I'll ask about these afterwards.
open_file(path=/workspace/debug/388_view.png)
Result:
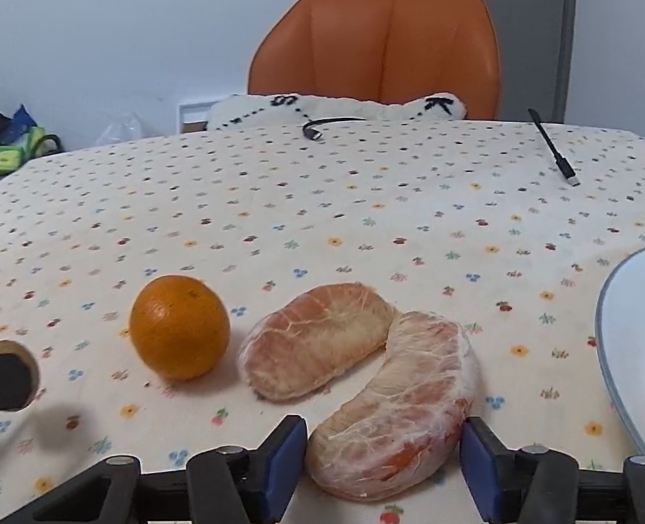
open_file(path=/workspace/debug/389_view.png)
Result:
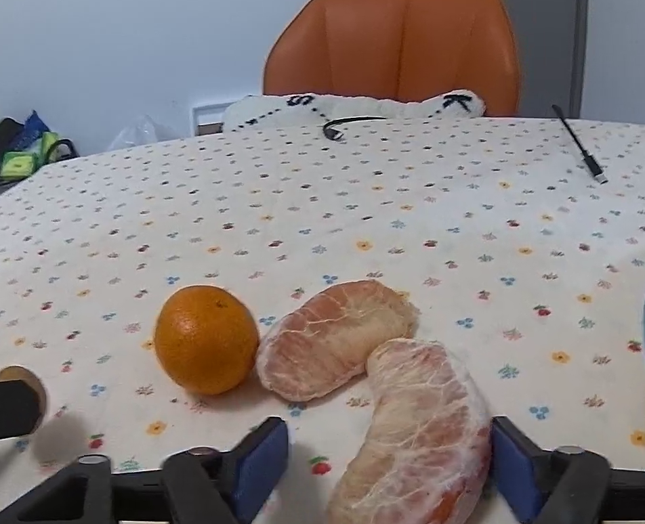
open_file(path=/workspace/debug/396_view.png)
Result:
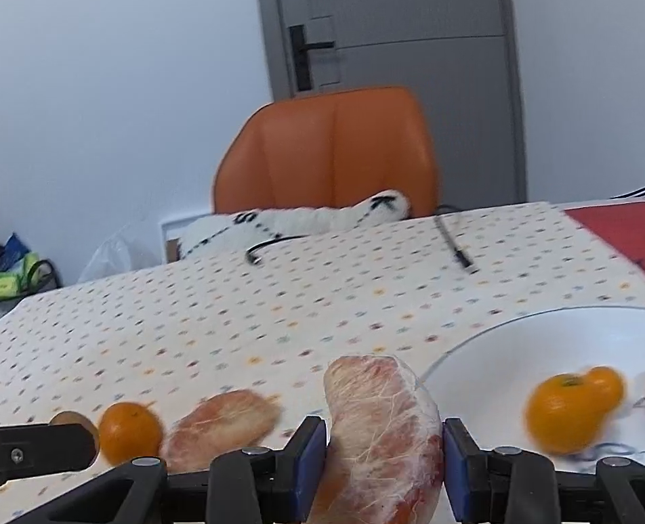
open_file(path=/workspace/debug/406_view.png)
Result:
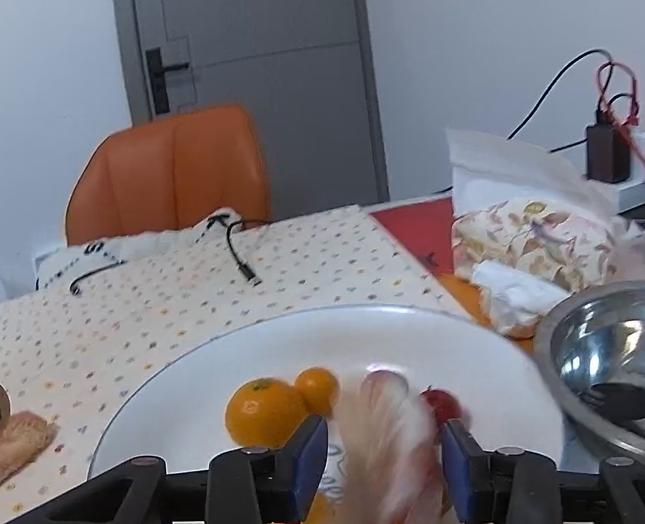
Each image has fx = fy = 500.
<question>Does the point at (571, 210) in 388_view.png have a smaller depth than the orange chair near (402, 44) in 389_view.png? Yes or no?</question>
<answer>Yes</answer>
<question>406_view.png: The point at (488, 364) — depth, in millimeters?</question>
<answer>229 mm</answer>
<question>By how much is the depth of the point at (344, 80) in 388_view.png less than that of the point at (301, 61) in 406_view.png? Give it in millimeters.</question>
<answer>806 mm</answer>
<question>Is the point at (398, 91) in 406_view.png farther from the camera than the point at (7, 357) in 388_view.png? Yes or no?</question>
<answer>Yes</answer>
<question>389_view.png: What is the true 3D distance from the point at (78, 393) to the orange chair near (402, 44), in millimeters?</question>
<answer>856 mm</answer>
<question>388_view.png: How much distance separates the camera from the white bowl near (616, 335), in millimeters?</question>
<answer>152 mm</answer>
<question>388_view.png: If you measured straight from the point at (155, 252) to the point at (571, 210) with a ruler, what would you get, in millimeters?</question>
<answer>273 mm</answer>
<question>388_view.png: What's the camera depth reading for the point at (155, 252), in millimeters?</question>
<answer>297 mm</answer>
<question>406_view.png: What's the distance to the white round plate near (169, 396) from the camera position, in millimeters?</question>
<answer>254 mm</answer>
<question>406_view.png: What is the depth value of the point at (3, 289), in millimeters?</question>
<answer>1500 mm</answer>
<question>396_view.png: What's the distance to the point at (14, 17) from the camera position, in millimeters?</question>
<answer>1530 mm</answer>
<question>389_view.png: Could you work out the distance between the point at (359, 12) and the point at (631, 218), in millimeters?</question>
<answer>753 mm</answer>
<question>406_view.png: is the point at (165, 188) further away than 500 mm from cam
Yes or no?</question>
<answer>Yes</answer>
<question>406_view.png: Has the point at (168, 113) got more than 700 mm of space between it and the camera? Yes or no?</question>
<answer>Yes</answer>
